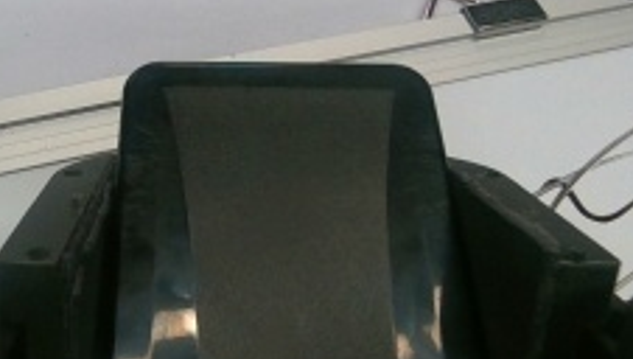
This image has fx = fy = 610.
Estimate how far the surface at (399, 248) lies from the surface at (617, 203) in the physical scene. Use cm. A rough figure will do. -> 8 centimetres
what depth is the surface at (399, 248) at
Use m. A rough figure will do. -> 0.08 metres
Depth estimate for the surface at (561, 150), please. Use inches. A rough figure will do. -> 6 inches
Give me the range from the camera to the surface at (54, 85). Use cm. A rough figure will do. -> 13 centimetres
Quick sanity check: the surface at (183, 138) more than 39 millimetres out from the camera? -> yes
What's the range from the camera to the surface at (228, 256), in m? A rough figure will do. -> 0.08 metres
